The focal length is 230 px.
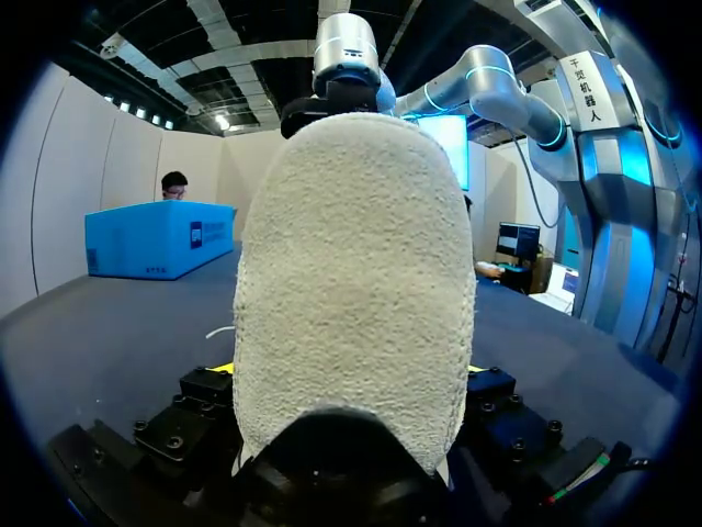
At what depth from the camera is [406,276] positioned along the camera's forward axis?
0.172 ft

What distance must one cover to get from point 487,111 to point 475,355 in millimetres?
471

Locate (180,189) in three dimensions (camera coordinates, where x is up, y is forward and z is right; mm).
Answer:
(565, 1258, -1197)

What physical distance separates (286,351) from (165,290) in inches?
13.75

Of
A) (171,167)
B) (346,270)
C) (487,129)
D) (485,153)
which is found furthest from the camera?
(487,129)

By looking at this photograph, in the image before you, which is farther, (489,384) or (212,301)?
(212,301)

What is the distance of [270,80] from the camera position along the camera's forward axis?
3463 millimetres

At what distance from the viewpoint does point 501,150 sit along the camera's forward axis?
2762 millimetres

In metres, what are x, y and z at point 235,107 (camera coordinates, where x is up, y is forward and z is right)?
(3.831, 4.011, -2.691)

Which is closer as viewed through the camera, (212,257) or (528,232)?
(212,257)

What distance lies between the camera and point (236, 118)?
14.306 feet

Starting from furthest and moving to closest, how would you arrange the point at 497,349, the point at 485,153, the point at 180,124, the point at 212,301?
1. the point at 180,124
2. the point at 485,153
3. the point at 212,301
4. the point at 497,349

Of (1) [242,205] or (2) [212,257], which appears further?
(1) [242,205]

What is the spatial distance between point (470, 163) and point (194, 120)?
592.5 centimetres

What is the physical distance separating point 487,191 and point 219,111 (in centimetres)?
581.2

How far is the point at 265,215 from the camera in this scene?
0.058 m

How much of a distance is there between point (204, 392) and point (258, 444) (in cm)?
2.9

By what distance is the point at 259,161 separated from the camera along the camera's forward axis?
2.222 m

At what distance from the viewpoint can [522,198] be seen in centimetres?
231.6

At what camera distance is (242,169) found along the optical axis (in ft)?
7.356

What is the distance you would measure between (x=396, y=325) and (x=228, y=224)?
0.695m

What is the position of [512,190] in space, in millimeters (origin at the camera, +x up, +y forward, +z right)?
(1020, 2340, 2130)

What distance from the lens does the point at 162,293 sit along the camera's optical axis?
0.261 meters
